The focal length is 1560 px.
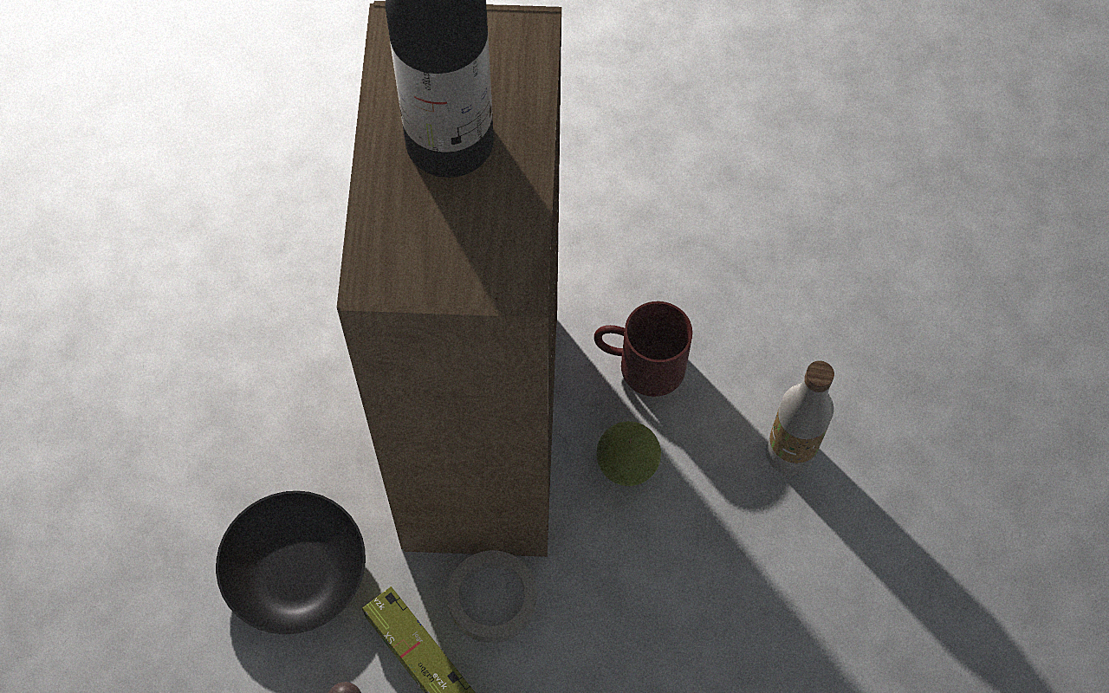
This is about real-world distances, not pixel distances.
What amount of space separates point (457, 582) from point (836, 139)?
79.1 centimetres

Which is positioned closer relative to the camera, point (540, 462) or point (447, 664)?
point (540, 462)

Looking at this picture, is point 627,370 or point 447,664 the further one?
point 627,370

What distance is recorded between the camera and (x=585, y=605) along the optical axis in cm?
181.0

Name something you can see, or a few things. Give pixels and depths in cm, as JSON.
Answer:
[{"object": "mug", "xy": [653, 341], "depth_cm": 195.2}]

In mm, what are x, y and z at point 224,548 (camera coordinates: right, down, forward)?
(-382, 234, 1805)

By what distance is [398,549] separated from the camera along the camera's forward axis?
183.8 cm

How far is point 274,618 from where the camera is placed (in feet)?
5.864

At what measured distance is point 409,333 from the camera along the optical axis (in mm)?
1303

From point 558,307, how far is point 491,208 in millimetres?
672

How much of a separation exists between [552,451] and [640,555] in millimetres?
168

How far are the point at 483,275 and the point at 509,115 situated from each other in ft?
0.520

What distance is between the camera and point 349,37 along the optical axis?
2.155 m

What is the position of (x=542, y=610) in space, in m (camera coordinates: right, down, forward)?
(-0.014, 0.306, 1.807)

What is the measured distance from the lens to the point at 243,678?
1771 millimetres

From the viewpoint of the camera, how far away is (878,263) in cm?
200.6

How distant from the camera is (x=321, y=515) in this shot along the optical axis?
72.32 inches

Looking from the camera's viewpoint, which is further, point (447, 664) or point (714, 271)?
point (714, 271)
